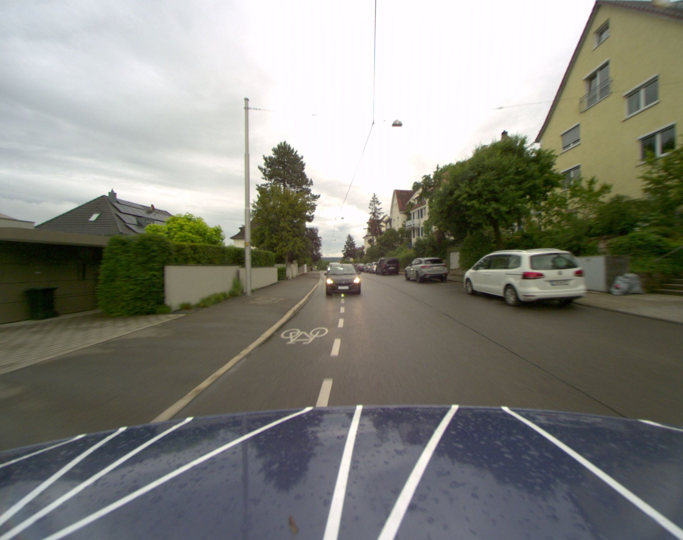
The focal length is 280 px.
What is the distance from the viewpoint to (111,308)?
27.6 ft

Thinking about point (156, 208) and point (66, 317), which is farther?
point (156, 208)

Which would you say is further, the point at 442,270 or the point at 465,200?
the point at 442,270

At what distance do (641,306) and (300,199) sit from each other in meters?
28.2

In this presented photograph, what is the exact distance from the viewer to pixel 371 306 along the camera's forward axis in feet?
33.0

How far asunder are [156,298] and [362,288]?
33.1ft

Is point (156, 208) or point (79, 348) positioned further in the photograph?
point (156, 208)

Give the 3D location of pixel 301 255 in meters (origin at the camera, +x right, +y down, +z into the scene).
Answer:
(-4.30, -1.60, 31.72)

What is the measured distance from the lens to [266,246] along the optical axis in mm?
30287

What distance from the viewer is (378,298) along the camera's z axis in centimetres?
1203

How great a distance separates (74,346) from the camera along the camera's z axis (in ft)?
19.3

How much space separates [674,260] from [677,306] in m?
3.40

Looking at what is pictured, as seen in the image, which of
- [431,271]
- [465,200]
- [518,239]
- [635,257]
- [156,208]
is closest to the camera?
[635,257]

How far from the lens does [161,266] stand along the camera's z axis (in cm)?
881

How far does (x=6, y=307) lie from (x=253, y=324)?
6729 mm

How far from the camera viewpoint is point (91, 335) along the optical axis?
6804 millimetres

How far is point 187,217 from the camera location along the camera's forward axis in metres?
17.0

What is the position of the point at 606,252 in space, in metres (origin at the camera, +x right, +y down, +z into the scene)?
(10.75, -0.72, 10.75)

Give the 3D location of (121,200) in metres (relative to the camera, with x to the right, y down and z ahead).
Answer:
(-24.73, -7.88, 33.65)

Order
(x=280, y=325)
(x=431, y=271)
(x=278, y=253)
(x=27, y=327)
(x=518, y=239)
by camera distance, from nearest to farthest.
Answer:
(x=280, y=325) → (x=27, y=327) → (x=431, y=271) → (x=518, y=239) → (x=278, y=253)

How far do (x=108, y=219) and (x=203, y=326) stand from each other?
30.5 m

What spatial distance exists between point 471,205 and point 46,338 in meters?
17.1

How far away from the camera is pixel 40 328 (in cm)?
802
